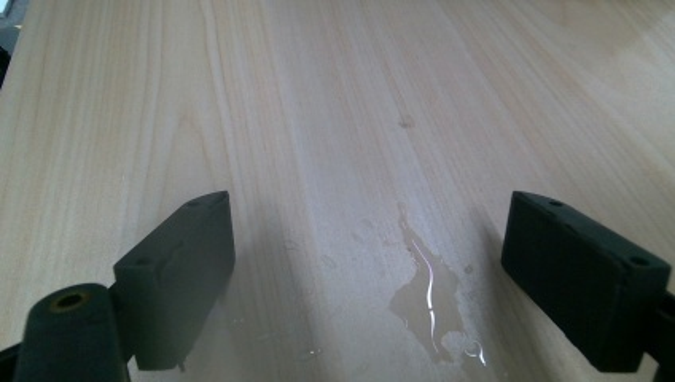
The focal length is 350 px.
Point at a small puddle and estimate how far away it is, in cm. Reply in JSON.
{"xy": [422, 304], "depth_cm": 9.6}
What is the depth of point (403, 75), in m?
0.14
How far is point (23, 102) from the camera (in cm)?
13.4
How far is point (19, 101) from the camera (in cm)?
13.4
